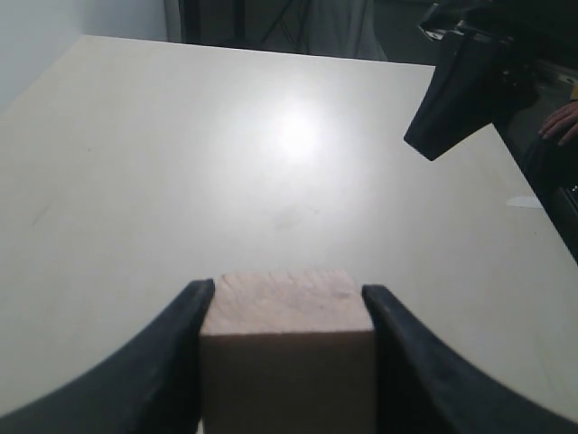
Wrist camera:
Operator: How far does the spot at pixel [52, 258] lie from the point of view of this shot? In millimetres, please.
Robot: 417 mm
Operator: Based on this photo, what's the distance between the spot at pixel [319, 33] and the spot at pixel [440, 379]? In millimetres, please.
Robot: 2433 mm
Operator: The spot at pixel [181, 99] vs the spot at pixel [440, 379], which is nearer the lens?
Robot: The spot at pixel [440, 379]
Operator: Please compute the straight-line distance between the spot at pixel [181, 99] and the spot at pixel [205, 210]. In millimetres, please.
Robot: 255 mm
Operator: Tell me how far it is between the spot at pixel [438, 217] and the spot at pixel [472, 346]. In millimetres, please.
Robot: 162 mm
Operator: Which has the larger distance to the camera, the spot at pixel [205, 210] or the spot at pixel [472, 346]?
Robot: The spot at pixel [205, 210]
